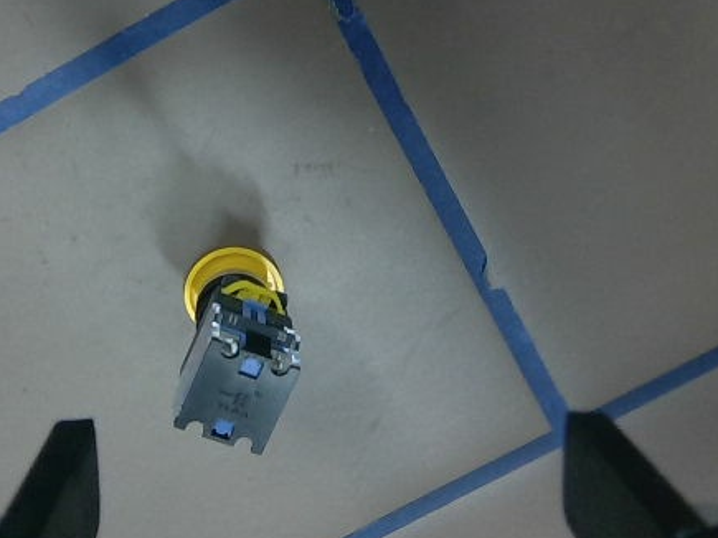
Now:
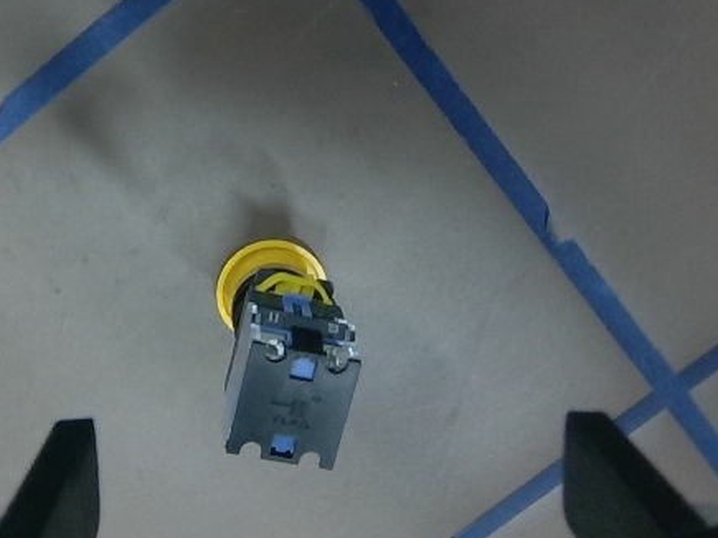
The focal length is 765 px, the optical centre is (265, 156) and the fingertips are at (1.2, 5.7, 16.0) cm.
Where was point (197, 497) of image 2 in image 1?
[138, 460]
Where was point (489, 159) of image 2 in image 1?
[442, 207]
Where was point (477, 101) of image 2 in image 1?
[440, 156]
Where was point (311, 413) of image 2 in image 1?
[251, 405]
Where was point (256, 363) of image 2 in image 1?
[212, 357]
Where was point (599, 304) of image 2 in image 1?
[518, 349]
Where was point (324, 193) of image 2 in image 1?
[293, 214]
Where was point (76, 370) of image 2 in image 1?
[50, 333]
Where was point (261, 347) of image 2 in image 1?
[218, 343]
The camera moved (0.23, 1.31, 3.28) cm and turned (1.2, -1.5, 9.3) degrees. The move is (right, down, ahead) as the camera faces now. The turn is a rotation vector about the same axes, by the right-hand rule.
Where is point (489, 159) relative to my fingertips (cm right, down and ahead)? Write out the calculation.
Same point in image 1: (442, 207)
Lens distortion: small
With the camera's turn undone = (442, 207) rotated by (-1.2, 1.5, -9.3) degrees = (471, 192)
Disparity in y = 192 − 159 = 33 px
Pixels from centre = 192 − 156 = 36 px
Depth = (focal length × move down − pixels from centre × move ahead) / disparity = (765 × 1.31 − 36 × 3.28) / 33 = (1002.15 − 118.08) / 33 = 884.07 / 33 = 26.8 cm
Right of the camera = (x − centre x) × depth / focal length = (489 − 265) × 26.8 / 765 = 7.8 cm
Down from the camera = (y − centre y) × depth / focal length = (159 − 156) × 26.8 / 765 = 0.1 cm
From the fingertips = (right, down, depth) − fingertips = (7.8, 0.1, 26.8) − (1.2, 5.7, 16.0) = (6.6, -5.6, 10.8) cm
Between the fingers? no
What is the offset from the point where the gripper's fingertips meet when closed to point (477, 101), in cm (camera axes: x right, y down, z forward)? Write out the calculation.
Same point in image 1: (440, 156)
Lens distortion: small
With the camera's turn undone = (440, 156) rotated by (-1.2, 1.5, -9.3) degrees = (460, 142)
Disparity in y = 142 − 101 = 41 px
Pixels from centre = 142 − 156 = -14 px
Depth = (focal length × move down − pixels from centre × move ahead) / disparity = (765 × 1.31 − (-14) × 3.28) / 41 = (1002.15 − (-45.92)) / 41 = 1048.07 / 41 = 25.6 cm
Right of the camera = (x − centre x) × depth / focal length = (477 − 265) × 25.6 / 765 = 7.1 cm
Down from the camera = (y − centre y) × depth / focal length = (101 − 156) × 25.6 / 765 = -1.8 cm
From the fingertips = (right, down, depth) − fingertips = (7.1, -1.8, 25.6) − (1.2, 5.7, 16.0) = (5.9, -7.5, 9.6) cm
Between the fingers? no
